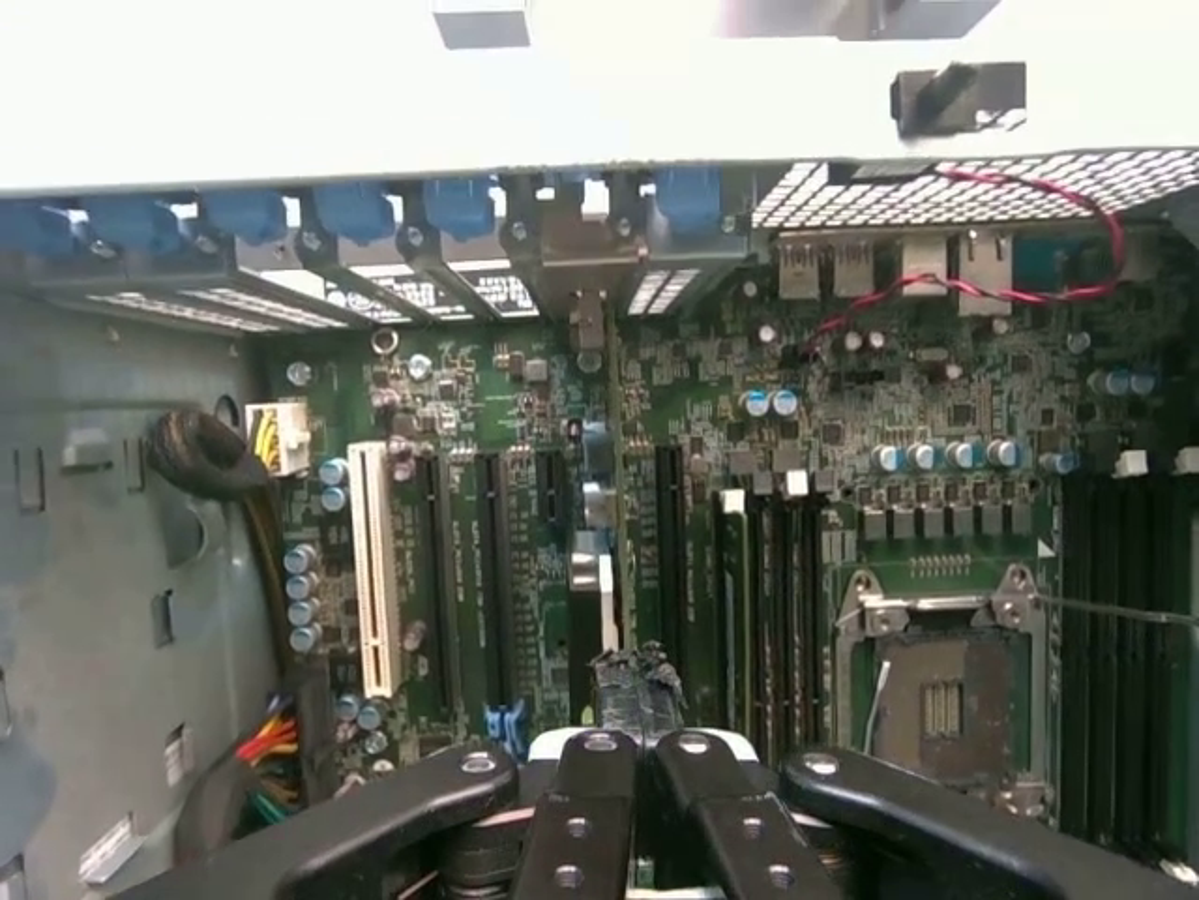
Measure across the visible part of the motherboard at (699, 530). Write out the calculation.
Actual span ≈ 27.6 cm
Edges: (287, 535), (1068, 527)
Span in pixels = √((1068 − 287)² + (535 − 527)²) = 781 px
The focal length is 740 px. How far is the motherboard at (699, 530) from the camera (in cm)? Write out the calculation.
Distance from the camera = focal length × actual span / span in pixels = 740 × 27.6 / 781 = 26.2 cm
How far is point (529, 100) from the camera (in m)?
0.103
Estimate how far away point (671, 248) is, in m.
0.145
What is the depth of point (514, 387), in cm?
25.5
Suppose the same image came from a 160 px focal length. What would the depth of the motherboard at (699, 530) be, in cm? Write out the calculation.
Distance from the camera = focal length × actual span / span in pixels = 160 × 27.6 / 781 = 5.7 cm
